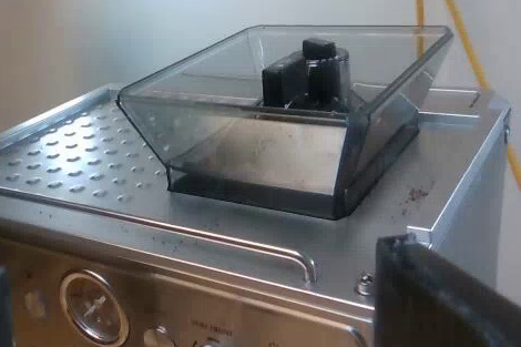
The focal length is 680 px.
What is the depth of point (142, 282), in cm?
31.6
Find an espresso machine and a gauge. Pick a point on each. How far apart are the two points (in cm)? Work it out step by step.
Espresso machine: pixel (184, 220), depth ≈ 33.3 cm
Gauge: pixel (90, 305), depth ≈ 34.6 cm
Offset across the image ≈ 6.5 cm
Depth offset = 34.6 − 33.3 = 1.3 cm
Total distance = √(offset across the image² + depth offset²) = √(6.5² + 1.3²) = 6.6 cm
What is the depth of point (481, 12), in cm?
100.3
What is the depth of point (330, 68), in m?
0.371
